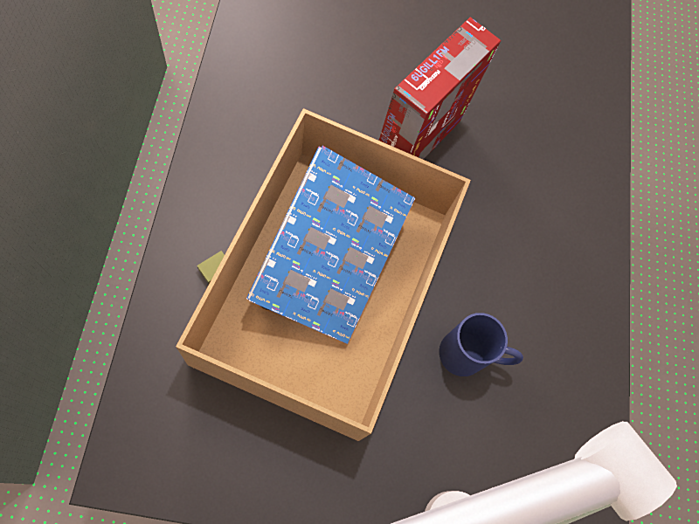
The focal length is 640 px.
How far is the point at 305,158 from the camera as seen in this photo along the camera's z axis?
1.022 m

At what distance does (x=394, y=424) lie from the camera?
2.947 feet

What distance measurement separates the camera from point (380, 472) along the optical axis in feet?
2.867

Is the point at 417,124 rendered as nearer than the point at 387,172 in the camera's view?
Yes

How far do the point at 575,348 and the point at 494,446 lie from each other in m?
0.199

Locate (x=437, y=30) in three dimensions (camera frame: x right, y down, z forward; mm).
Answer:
(157, -415, 1143)

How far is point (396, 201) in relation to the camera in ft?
3.003

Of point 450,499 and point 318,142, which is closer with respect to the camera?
point 450,499

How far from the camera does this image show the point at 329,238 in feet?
2.904

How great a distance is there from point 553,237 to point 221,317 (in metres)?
0.537

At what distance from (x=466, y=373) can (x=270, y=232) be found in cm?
35.6

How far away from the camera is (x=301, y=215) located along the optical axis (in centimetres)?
86.7

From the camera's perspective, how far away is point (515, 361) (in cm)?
89.0

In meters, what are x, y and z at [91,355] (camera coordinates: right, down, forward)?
(-0.615, 0.224, 1.524)

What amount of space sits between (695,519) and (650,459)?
1238 mm

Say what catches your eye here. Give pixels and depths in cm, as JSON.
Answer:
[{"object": "mug", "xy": [477, 344], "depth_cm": 94.8}, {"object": "book", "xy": [331, 246], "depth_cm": 88.7}, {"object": "box", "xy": [439, 91], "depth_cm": 84.7}]

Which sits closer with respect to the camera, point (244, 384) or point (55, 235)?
point (244, 384)

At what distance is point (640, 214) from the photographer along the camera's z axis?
183.1cm
